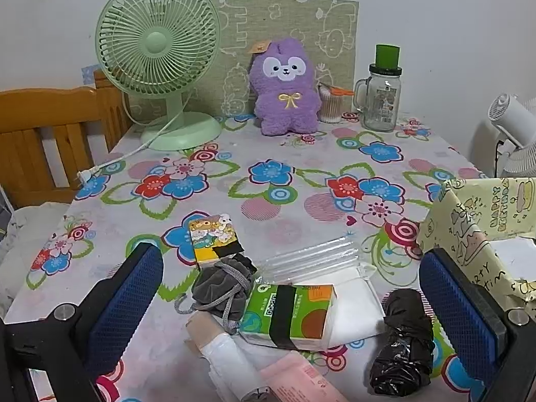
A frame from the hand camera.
Q1. If a reach ended at the green fan near <158, 55> instead of the green tissue pack near <289, 316>, which way must the arm go to fix it, right or left?
A1. right

Q2. A laser rangefinder at the camera fires one pulse that strikes both the green fan near <158, 55> and the grey drawstring pouch near <220, 285>. Does the reflection off the green fan near <158, 55> come back later?
A2. yes

Q3. Suppose a lens blur is added that grows stronger with distance from the camera. Which of the green tissue pack near <289, 316> or the purple plush near <285, 88> would be more blurred?
A3. the purple plush

